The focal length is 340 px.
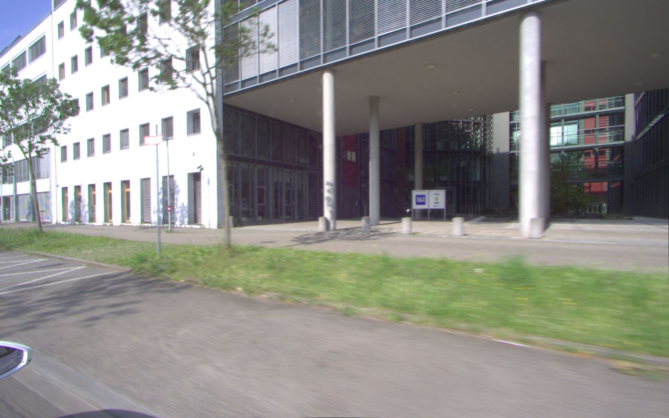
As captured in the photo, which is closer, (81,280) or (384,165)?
(81,280)

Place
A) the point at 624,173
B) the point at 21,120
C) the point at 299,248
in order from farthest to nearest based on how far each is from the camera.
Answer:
1. the point at 624,173
2. the point at 21,120
3. the point at 299,248

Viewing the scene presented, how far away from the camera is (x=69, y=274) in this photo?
8.10m

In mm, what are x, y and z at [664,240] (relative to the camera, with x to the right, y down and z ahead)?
(9824, 725, 10189)

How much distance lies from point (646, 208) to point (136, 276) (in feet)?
127

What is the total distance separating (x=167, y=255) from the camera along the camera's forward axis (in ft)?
28.6

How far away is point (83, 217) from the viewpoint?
2836 centimetres

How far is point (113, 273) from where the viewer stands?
7900 millimetres

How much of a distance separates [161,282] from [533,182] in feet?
36.3

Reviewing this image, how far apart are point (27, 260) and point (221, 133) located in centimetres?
757

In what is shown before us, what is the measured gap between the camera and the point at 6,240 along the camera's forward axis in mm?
14258

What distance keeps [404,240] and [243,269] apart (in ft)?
19.5

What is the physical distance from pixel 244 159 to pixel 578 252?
59.0ft

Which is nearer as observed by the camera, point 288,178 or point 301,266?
point 301,266

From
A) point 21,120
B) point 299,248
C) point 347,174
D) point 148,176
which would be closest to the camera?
point 299,248

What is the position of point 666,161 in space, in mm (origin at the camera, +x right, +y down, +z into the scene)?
(23287, -3623, 24069)

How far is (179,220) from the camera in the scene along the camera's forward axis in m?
20.7

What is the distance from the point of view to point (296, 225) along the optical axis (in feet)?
68.7

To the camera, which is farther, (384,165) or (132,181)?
(384,165)

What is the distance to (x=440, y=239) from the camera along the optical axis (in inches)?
438

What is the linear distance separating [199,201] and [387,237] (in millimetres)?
13225

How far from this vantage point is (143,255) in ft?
28.1

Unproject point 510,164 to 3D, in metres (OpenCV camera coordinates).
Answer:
(21.27, -5.93, 41.40)
